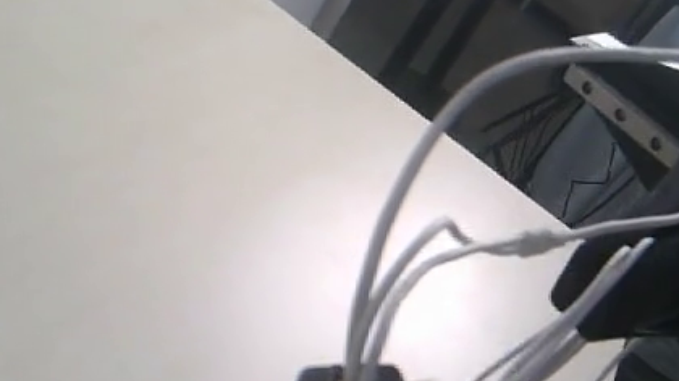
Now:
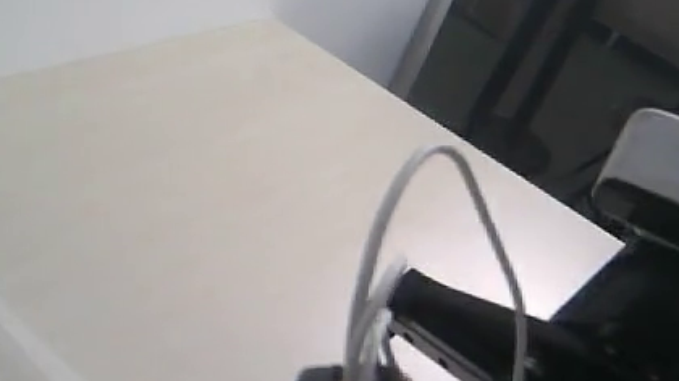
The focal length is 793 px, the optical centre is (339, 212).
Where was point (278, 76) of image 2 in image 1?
[201, 10]
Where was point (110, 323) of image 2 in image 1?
[14, 260]
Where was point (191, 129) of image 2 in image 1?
[106, 59]
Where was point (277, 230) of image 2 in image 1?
[196, 171]
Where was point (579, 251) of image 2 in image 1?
[488, 212]
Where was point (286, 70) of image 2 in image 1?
[209, 3]
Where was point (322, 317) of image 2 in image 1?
[241, 263]
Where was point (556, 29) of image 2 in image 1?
out of view
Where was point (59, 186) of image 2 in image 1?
out of view
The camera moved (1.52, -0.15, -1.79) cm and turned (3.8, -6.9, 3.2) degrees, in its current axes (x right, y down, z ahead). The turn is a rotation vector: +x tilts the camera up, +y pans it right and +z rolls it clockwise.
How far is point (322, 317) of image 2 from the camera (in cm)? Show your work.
Match in image 1: (241, 263)
Lens distortion: small
Without the rotation = (241, 263) rotated by (-3.8, 6.9, -3.2) degrees = (341, 318)
Parallax in x = 341 − 322 = 19 px
Pixels from centre = 341 − 339 = 2 px
Depth = (focal length × move right − pixels from centre × move ahead) / parallax = (793 × 1.52 − 2 × (-1.79)) / 19 = (1205.36 − (-3.58)) / 19 = 1208.94 / 19 = 63.6 cm
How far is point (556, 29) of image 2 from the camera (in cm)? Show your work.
Match in image 1: out of view, so can't triangulate
Depth by eye ≈ 258.3 cm
